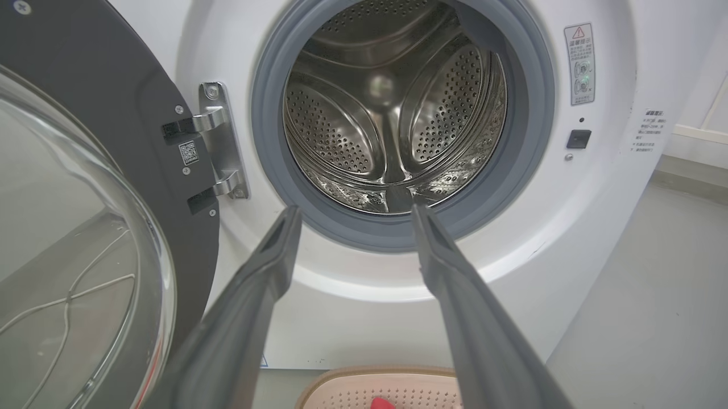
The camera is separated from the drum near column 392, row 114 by 70 centimeters.
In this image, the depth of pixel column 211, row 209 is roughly 31 centimeters.
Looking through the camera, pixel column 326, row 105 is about 69 centimeters away.
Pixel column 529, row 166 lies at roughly 34 centimeters from the camera.
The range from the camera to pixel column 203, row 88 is 30 centimeters.
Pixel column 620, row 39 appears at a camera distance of 26 centimeters.
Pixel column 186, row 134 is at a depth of 28 centimeters.
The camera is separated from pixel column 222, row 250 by 39 centimeters.
